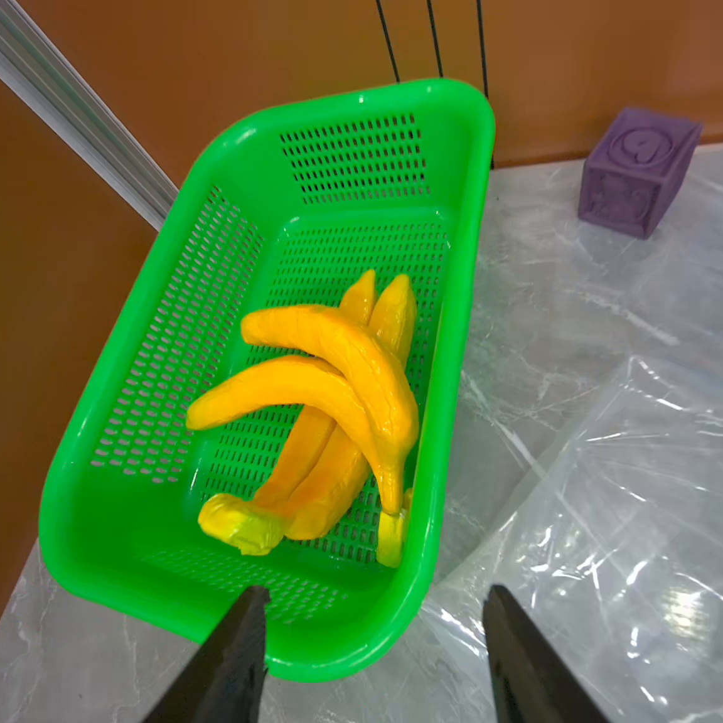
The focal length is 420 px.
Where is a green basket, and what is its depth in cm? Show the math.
Pixel: (467, 260)
Endpoints: (194, 641), (421, 81)
Apparent size = √((421 - 194)² + (641 - 81)²) = 604 px
Real size ≈ 37.5 cm
Distance from the camera = focal length · real size / apparent size = 420 · 37.5 / 604 = 26.1 cm
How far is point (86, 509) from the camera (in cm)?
28.9
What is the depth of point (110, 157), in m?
0.492
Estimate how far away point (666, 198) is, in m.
0.307
